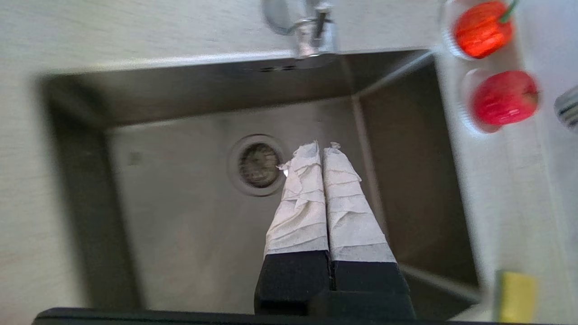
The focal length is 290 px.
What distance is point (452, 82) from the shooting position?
1.491 feet

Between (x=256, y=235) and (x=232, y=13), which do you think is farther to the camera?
(x=256, y=235)

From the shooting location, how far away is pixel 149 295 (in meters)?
0.46

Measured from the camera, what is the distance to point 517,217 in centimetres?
46.3

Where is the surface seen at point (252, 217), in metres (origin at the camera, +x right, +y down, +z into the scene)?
(-0.067, 0.094, 0.525)

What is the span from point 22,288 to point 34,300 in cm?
1.4

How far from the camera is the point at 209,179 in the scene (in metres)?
0.50

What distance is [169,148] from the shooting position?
47.7cm

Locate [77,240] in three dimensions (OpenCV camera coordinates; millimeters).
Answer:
(-192, 68, 262)

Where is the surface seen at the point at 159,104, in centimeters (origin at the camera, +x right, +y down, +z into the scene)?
(-17.8, -8.3, 39.6)

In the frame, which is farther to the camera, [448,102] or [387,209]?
[387,209]

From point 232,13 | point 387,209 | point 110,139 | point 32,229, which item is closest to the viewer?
point 32,229

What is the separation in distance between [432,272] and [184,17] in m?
0.58

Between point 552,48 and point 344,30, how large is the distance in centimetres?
33.6

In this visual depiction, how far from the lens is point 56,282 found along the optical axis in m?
0.24

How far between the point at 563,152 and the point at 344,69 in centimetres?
36.6

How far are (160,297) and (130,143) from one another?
25.0 cm

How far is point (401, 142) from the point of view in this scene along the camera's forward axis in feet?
1.86

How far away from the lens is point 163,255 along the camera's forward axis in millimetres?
467

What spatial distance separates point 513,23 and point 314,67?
12.12 inches

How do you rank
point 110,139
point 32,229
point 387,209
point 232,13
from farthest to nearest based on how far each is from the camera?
1. point 387,209
2. point 110,139
3. point 232,13
4. point 32,229

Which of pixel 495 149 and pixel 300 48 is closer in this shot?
pixel 300 48

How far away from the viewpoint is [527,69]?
18.38 inches
